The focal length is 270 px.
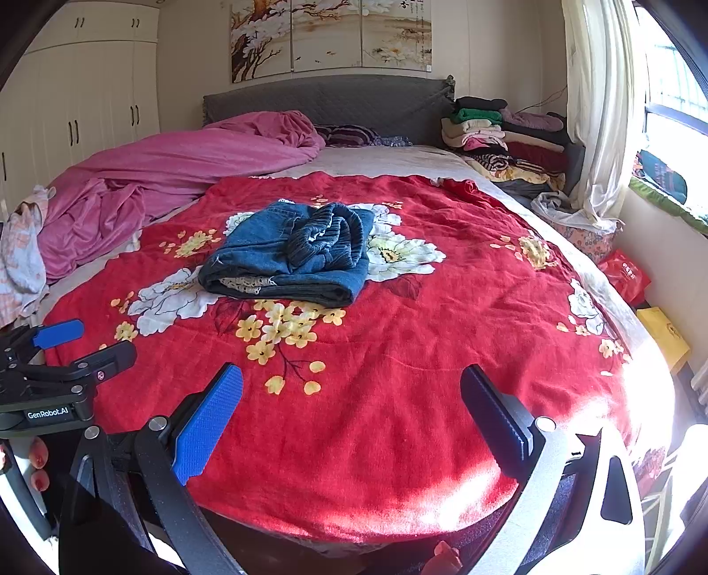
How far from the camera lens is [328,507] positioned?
0.143 m

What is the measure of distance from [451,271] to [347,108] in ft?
6.695

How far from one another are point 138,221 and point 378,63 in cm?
224.5

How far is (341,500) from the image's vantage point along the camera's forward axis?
145 mm

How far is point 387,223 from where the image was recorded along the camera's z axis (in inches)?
18.11

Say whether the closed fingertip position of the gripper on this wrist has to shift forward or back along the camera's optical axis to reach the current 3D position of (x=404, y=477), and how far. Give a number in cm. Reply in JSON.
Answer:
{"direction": "forward", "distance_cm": 2.3}

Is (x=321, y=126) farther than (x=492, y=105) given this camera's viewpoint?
Yes

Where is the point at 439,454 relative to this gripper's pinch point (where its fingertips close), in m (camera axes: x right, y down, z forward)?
(0.061, 0.078, 0.030)

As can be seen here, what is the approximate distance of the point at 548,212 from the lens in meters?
1.191

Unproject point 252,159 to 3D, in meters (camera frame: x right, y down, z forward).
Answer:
(-0.357, -0.476, 0.857)

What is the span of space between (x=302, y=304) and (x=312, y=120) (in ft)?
6.904

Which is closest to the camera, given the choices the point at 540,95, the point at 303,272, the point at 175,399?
the point at 175,399

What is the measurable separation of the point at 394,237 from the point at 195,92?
2875 millimetres

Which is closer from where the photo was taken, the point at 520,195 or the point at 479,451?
the point at 479,451

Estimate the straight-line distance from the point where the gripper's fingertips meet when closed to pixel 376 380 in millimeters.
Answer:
88

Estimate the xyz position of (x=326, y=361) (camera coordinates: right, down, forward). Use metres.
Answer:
(-0.021, 0.060, 0.226)

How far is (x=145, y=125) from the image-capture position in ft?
5.893

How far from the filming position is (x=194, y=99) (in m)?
1.877

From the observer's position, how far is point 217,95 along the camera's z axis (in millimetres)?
1785

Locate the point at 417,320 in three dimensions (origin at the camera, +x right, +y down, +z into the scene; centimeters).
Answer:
(6.5, 2.9, 26.3)

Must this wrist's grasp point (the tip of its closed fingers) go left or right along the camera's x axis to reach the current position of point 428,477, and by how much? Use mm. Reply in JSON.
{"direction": "right", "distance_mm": 52}

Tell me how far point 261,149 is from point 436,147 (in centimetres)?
153.8

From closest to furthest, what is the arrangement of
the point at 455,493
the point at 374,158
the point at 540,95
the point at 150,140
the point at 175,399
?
1. the point at 455,493
2. the point at 175,399
3. the point at 150,140
4. the point at 374,158
5. the point at 540,95

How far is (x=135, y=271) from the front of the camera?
357 mm

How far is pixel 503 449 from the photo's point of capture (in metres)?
0.067

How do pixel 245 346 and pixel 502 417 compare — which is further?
pixel 245 346

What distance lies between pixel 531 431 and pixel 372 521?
142mm
